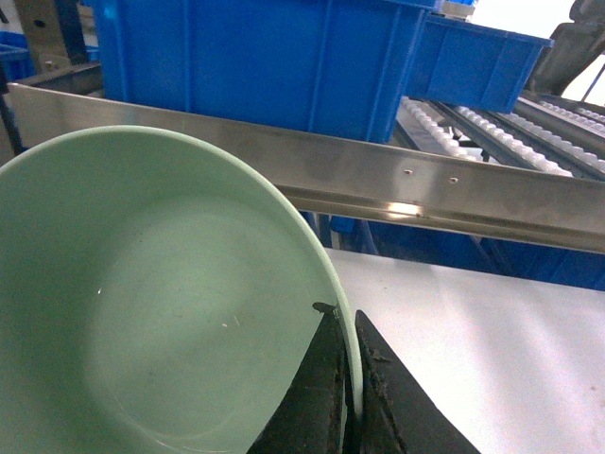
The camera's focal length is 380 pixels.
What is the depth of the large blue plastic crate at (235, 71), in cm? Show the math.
True size ~ 33.3 cm
Edge pixels: (103, 71), (408, 71)
Size in the image = 408 - 103 = 305 px
Distance from the camera = focal length * true size / size in the image = 380 * 33.3 / 305 = 41.5 cm
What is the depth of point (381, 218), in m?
0.499
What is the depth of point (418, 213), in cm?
49.8
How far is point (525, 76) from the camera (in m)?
0.894
